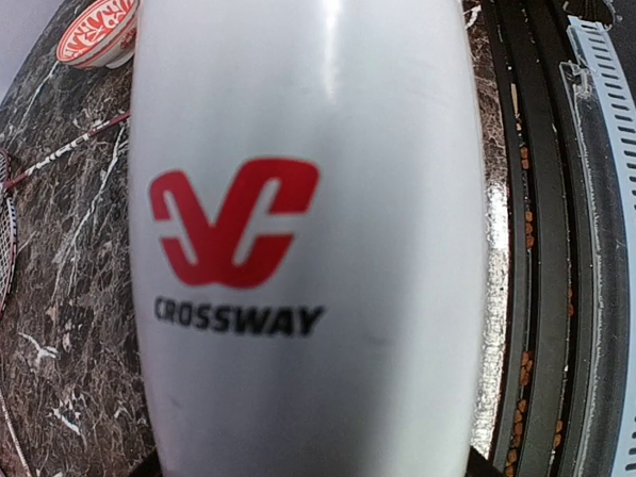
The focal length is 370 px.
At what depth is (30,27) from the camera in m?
0.46

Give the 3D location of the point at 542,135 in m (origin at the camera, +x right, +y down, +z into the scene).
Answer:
(0.162, -0.074, 0.222)

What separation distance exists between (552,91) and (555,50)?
5.0cm

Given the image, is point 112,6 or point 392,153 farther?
point 112,6

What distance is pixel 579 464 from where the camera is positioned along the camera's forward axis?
0.15m

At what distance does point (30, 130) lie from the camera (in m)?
0.36

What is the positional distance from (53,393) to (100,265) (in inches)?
5.00

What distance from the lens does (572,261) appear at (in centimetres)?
19.5

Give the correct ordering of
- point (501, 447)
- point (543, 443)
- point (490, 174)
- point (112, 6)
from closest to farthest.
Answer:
1. point (501, 447)
2. point (543, 443)
3. point (490, 174)
4. point (112, 6)

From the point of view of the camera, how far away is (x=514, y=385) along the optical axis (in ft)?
0.60

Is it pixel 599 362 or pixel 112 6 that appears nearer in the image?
pixel 599 362

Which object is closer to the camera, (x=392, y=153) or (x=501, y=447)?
(x=392, y=153)

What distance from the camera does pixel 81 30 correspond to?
32.7 cm

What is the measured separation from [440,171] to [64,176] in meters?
0.39

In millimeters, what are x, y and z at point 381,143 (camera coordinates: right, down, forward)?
(9, -13, 48)

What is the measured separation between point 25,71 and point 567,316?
2.512 feet

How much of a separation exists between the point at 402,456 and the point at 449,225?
37 millimetres

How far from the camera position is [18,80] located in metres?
0.43

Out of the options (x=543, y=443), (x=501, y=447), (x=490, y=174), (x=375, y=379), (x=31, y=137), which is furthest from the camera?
(x=31, y=137)

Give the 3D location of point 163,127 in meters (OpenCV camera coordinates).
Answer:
(-0.024, -0.017, 0.051)

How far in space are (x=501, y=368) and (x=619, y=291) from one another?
0.10 metres

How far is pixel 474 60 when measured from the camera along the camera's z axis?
25.2 cm

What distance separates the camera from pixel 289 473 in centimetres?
4.7
